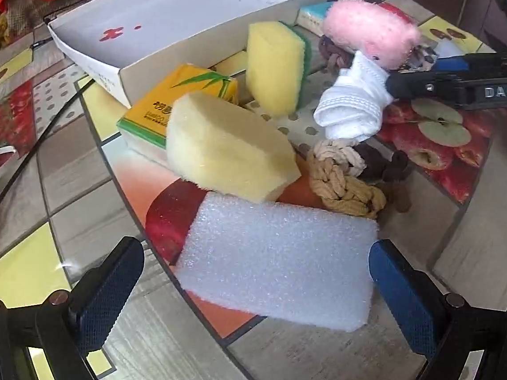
The estimated distance from the white shallow box at column 117, row 73 to the white foam block at column 282, row 259 is 15cm.
The estimated distance from the white sock at column 353, row 99 to the yellow-green scrub sponge at column 279, row 68 is 5cm.
The depth at the yellow-green scrub sponge at column 279, row 68 is 16cm.
